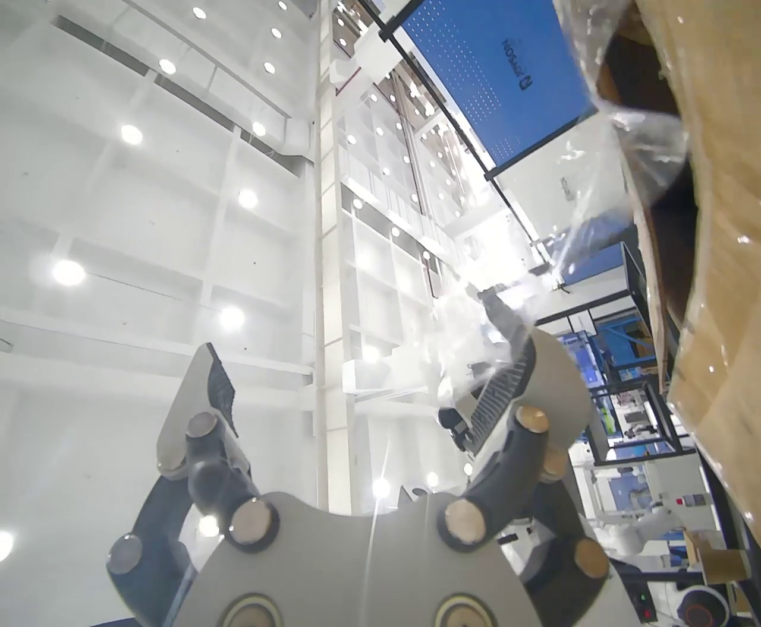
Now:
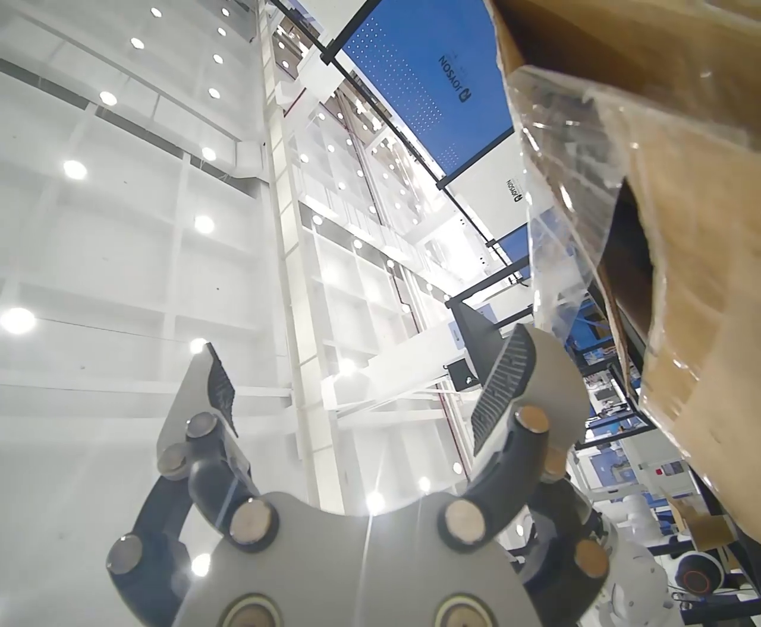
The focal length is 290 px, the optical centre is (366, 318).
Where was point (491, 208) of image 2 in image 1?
[540, 206]
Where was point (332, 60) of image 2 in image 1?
[390, 38]
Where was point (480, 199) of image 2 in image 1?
[528, 196]
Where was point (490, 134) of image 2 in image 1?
[548, 126]
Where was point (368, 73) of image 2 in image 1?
[426, 54]
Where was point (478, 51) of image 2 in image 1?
[546, 37]
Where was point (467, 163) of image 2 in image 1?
[519, 155]
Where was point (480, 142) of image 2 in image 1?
[537, 135]
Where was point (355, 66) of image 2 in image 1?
[414, 46]
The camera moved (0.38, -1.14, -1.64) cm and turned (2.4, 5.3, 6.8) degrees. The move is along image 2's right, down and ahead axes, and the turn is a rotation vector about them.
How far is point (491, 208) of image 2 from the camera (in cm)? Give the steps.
Same point in image 1: (540, 206)
Lens distortion: too large to triangulate
Estimated depth ≈ 282.6 cm
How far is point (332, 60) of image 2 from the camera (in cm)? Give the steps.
Same point in image 1: (390, 38)
Lens distortion: too large to triangulate
Estimated depth ≈ 166.1 cm
